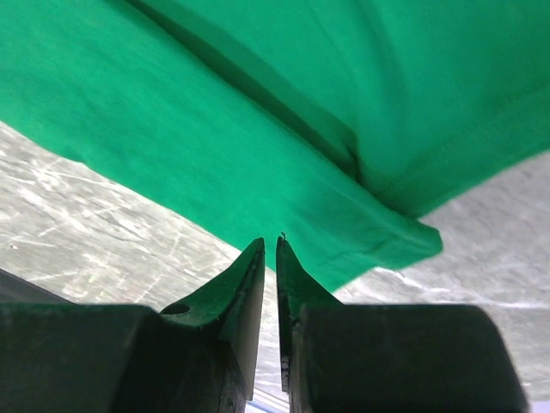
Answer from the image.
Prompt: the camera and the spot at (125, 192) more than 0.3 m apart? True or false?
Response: false

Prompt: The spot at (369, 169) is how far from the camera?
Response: 14.7 cm

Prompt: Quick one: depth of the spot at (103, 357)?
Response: 3.5 cm

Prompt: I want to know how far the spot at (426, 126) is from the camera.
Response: 12.9 cm

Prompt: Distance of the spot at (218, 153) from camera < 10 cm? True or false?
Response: false

